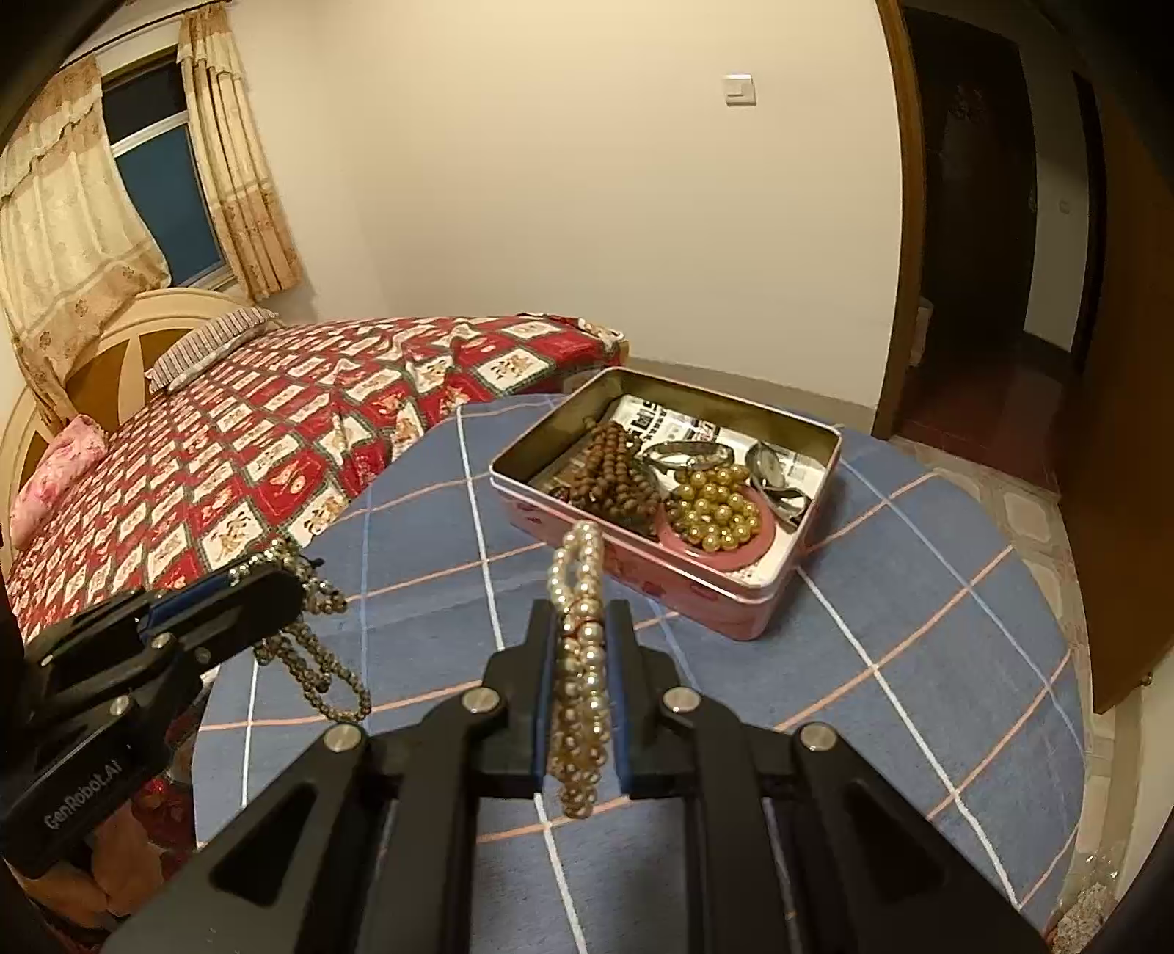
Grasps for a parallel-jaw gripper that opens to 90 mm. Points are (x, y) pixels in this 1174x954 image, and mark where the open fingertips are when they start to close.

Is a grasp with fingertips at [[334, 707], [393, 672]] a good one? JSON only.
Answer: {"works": true}

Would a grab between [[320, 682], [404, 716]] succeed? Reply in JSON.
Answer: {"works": true}

